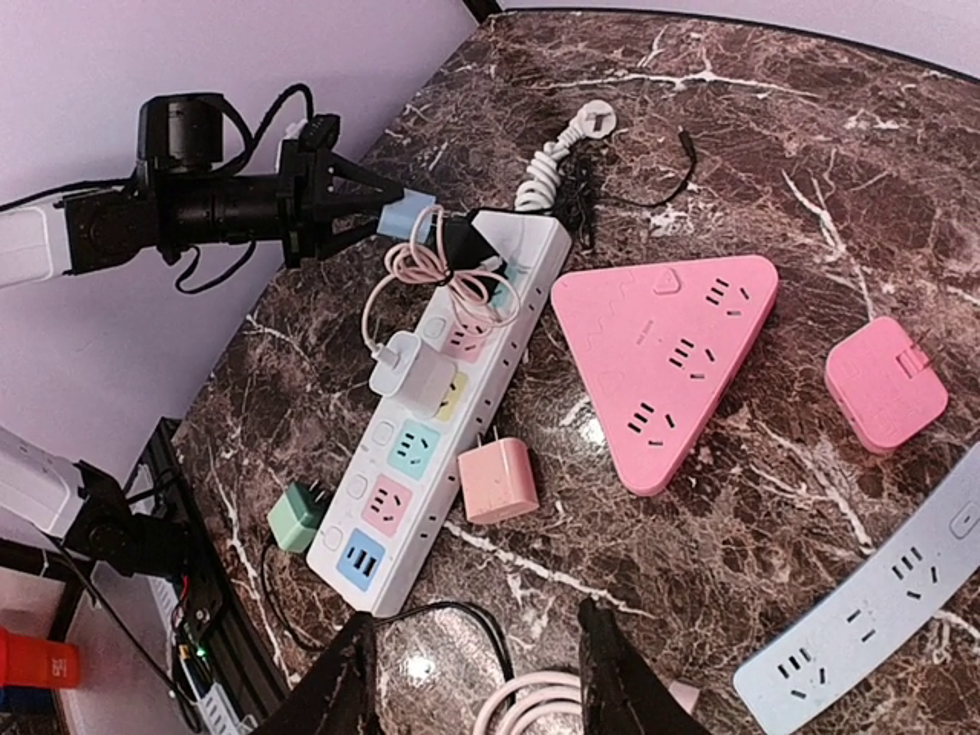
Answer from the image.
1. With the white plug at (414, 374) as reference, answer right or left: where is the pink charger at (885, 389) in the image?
right
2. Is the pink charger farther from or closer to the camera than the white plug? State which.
closer
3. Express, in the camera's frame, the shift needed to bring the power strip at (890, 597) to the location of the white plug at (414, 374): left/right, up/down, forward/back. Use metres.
0.226 m left, then 0.101 m up, then 0.146 m forward
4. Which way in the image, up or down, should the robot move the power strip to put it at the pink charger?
up
